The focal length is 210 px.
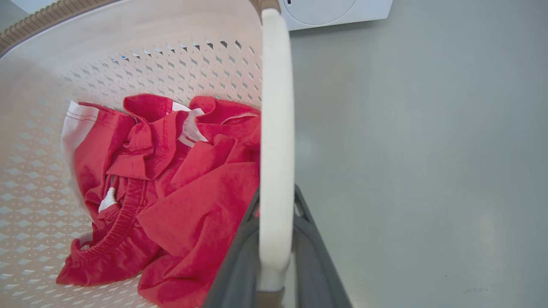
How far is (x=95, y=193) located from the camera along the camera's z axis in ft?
0.663

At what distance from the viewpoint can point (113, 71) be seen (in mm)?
175

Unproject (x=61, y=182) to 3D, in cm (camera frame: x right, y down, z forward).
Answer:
(-20.7, 1.1, 20.1)

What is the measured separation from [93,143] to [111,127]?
0.025m

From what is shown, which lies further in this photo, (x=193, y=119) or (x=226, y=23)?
(x=193, y=119)

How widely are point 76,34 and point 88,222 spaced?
0.549 ft

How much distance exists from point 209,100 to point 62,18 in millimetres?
106

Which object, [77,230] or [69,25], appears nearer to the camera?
[69,25]

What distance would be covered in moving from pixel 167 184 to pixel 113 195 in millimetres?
55

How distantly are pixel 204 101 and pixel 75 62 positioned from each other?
0.105 m

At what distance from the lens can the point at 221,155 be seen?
168 millimetres

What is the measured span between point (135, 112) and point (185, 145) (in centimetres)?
5.9

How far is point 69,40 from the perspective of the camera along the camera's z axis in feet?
0.484

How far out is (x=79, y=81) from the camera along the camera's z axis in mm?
180

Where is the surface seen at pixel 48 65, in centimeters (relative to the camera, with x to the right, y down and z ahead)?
(-18.3, -8.6, 16.4)

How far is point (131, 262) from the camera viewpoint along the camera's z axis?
188 mm

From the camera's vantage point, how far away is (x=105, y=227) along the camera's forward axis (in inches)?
7.57

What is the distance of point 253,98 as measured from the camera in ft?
0.583

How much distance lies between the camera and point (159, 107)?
20.2 centimetres

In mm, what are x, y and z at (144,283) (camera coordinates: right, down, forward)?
(-111, 97, 180)

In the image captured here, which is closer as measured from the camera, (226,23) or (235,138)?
(226,23)
